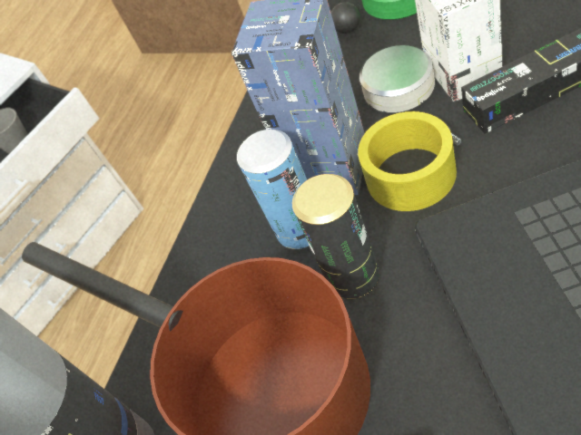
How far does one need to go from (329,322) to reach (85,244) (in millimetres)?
1304

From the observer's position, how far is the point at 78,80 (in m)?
2.44

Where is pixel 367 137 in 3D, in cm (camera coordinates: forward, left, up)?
(69.4, -8.1, 8.5)

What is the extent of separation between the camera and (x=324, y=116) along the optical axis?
0.62 metres

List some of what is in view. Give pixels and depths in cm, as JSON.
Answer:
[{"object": "box", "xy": [301, 83], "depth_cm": 59.3}, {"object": "can", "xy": [337, 234], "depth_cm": 55.2}]

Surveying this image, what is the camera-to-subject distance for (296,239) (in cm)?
67.4

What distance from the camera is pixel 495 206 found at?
0.64 metres

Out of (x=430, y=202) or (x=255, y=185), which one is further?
(x=430, y=202)

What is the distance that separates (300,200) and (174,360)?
18.0cm

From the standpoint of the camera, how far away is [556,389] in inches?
20.65

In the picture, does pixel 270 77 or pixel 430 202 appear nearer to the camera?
pixel 270 77

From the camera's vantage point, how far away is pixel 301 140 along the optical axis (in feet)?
2.16

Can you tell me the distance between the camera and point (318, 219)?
539mm

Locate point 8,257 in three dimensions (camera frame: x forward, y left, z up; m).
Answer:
(1.562, 0.668, -0.096)

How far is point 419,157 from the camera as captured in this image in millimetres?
721

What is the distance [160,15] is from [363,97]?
1614 millimetres

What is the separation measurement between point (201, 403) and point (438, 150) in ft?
1.17

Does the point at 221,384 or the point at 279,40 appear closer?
the point at 279,40
